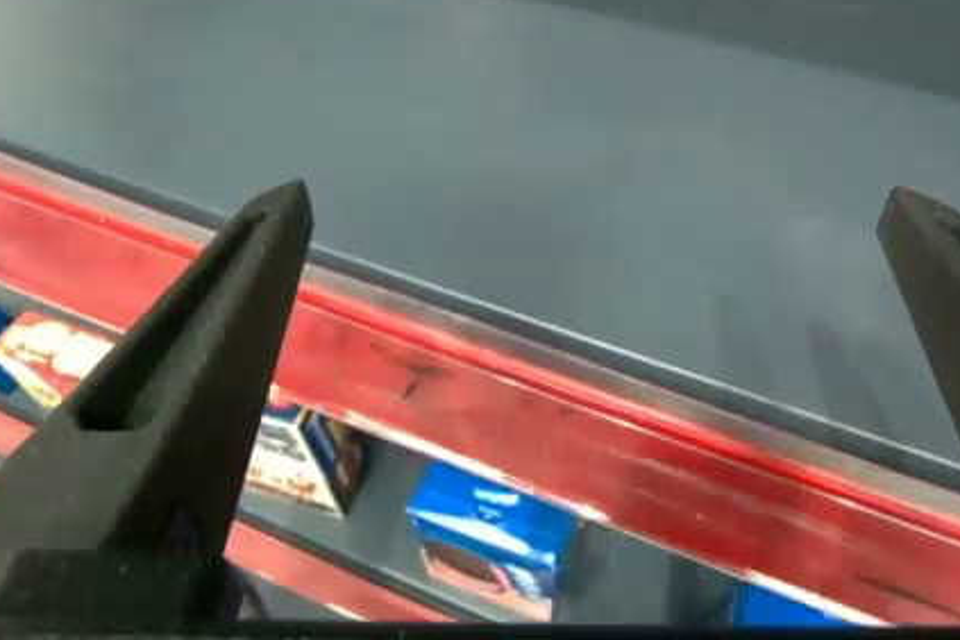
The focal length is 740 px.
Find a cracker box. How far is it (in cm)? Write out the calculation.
Location: (493, 536)
Endpoints: (409, 506), (560, 569)
Apparent size = √((560 − 409)² + (569 − 506)²) = 164 px
Actual size ≈ 9.8 cm
Depth = focal length × actual size / apparent size = 740 × 9.8 / 164 = 44.2 cm
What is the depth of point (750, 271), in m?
0.19
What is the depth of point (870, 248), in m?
0.20
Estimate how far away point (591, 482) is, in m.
0.18
